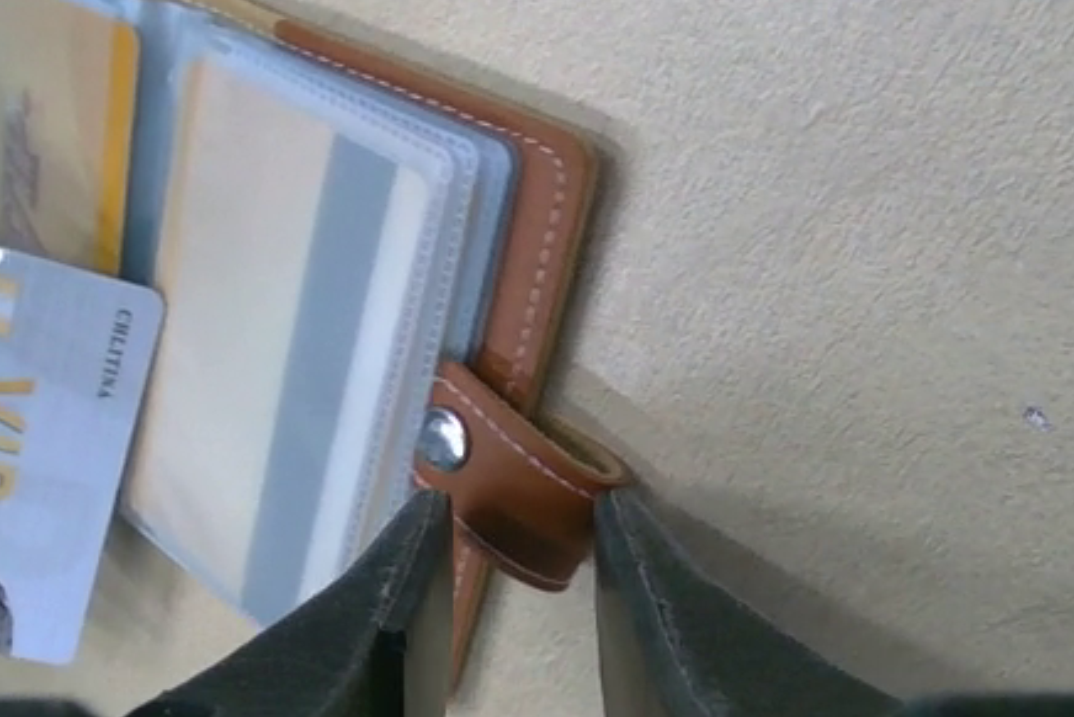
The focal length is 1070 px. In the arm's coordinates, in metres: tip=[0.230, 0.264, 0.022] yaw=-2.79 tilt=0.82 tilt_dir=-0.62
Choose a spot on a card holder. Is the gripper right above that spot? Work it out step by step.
Card holder: at (523, 474)
Where the gripper would land: (525, 506)
Error right in the image ≈ -0.001 m
Error up in the image ≈ 0.004 m
Image right, in the arm's axes = (cos(yaw), sin(yaw)) = (cos(-2.79), sin(-2.79)) = (-0.939, -0.344)
Image up, in the arm's axes = (-sin(yaw), cos(yaw)) = (0.344, -0.939)
Move = error right × image right + error up × image up = -0.001 × (-0.939, -0.344) + 0.004 × (0.344, -0.939) = (0.002, -0.003) m
New position = tip + move = (0.230, 0.264) + (0.002, -0.003) = (0.232, 0.261) m
Distance to move = √(0.002² + (-0.003)²) = 0.004 m
Lined up (within 0.02 m)? 0.004 < 0.02, so yes
